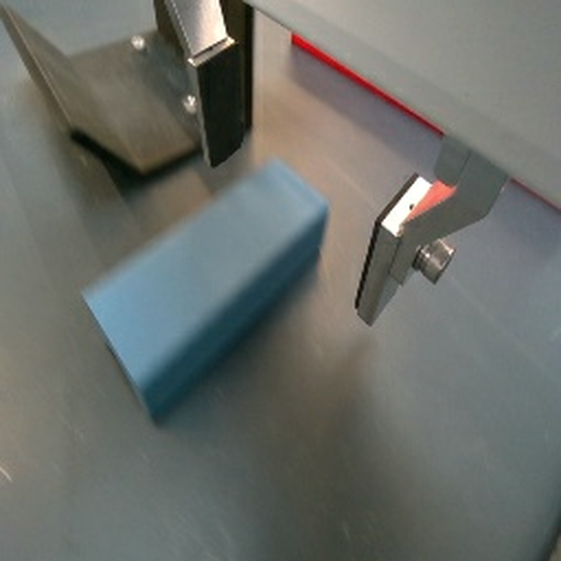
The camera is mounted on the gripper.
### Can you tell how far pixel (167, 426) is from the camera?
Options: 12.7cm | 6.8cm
12.7cm

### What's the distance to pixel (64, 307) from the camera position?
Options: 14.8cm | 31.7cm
14.8cm

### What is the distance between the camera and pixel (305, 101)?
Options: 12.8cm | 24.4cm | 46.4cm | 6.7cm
24.4cm

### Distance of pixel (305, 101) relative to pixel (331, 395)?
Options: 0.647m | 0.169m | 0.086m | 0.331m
0.169m

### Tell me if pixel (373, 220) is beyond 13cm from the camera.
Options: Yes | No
Yes

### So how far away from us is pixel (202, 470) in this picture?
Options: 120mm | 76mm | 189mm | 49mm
120mm

